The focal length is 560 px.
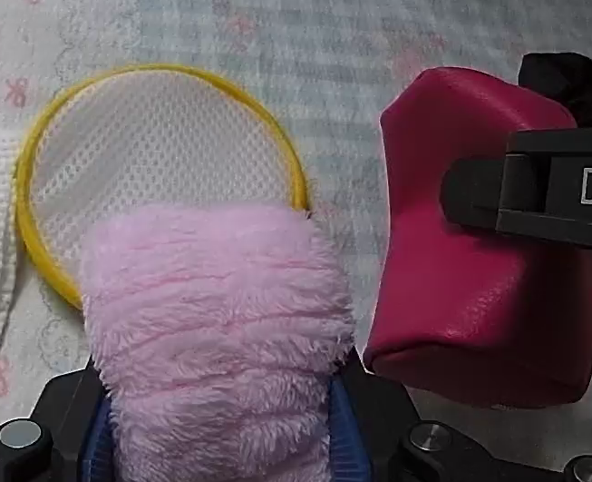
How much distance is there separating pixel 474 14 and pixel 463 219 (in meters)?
0.222

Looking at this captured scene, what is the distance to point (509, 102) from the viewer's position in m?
0.138

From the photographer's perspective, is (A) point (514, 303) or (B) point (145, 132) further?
(B) point (145, 132)

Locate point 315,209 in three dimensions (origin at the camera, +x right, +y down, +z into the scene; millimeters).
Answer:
(8, -13, 226)

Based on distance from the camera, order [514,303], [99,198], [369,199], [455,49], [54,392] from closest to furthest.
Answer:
1. [54,392]
2. [514,303]
3. [99,198]
4. [369,199]
5. [455,49]

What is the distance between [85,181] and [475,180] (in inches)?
5.30

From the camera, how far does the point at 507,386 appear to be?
13.6cm

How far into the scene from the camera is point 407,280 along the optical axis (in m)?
0.136

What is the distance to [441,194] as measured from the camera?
139mm

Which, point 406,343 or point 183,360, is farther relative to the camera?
point 406,343

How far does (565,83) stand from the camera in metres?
0.234

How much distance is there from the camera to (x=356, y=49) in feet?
0.880

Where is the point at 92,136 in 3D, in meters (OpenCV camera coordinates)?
(-0.076, -0.039, 0.196)

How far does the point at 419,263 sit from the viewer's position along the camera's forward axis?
0.138m

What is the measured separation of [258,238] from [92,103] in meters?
0.128

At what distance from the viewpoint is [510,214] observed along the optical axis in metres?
0.117

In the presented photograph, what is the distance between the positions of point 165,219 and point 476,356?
7.7cm

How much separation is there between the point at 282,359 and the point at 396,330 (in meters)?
0.043

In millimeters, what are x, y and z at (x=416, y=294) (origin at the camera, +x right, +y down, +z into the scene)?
(29, 13, 131)

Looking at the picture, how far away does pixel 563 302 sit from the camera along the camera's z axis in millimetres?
128

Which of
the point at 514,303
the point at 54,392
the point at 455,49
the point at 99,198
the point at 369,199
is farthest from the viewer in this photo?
the point at 455,49

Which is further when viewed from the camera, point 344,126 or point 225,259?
point 344,126

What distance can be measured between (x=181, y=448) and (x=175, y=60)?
0.196m
